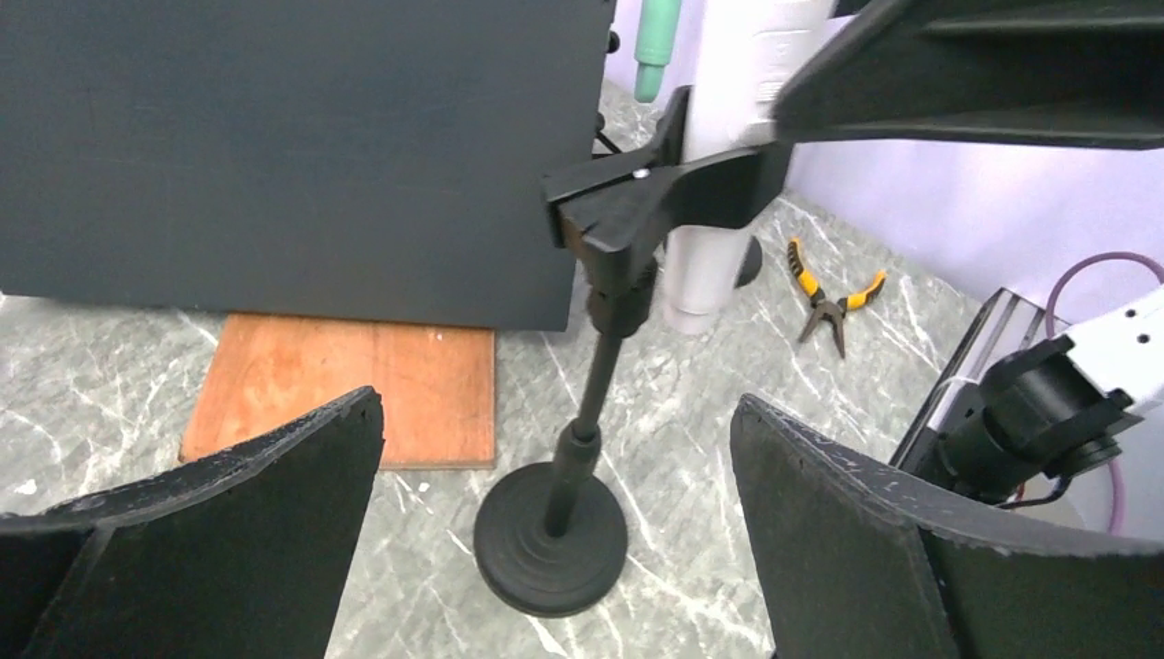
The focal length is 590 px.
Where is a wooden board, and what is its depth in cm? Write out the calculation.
Location: (288, 363)
Endpoints: (203, 387), (493, 398)
Size in pixels = √((493 − 203)² + (398 − 387)²) = 290 px
True size ≈ 21.8 cm
Distance from the camera = focal length × true size ÷ size in pixels = 590 × 21.8 ÷ 290 = 44.4 cm
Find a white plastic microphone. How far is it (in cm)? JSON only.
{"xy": [762, 37], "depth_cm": 15.7}
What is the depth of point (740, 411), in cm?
14.3
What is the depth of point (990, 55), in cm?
12.5
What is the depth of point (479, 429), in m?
0.458
